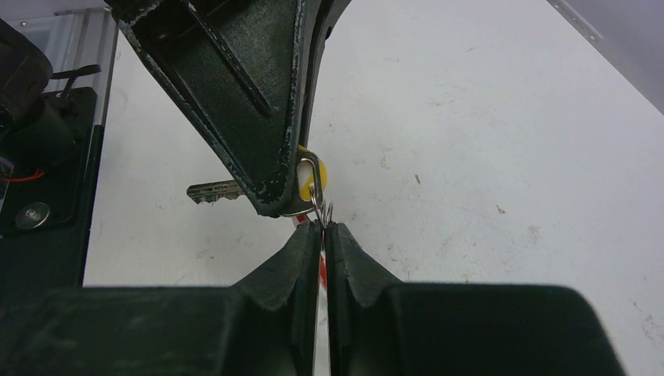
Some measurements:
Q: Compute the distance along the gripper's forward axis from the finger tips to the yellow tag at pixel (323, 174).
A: 0.7 centimeters.
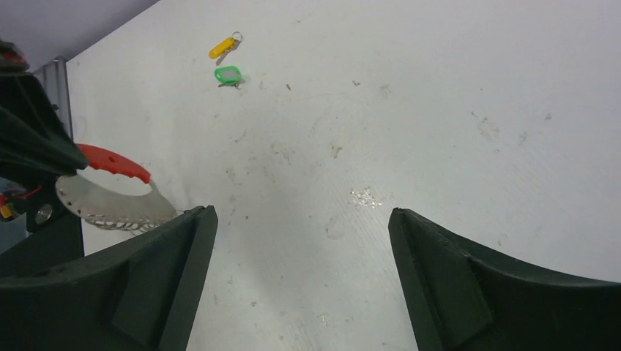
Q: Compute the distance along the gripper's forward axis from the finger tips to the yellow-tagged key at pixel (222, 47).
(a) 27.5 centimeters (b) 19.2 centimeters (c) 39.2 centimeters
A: (c) 39.2 centimeters
